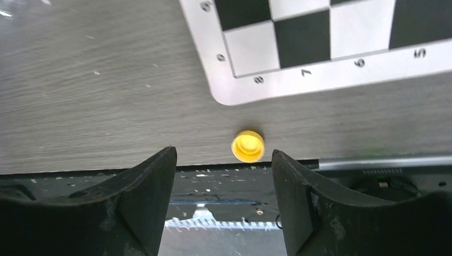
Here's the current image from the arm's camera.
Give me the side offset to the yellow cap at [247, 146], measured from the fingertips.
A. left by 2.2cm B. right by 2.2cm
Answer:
B.
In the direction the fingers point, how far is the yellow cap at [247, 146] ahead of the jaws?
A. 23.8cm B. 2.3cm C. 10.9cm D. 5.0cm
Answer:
D.
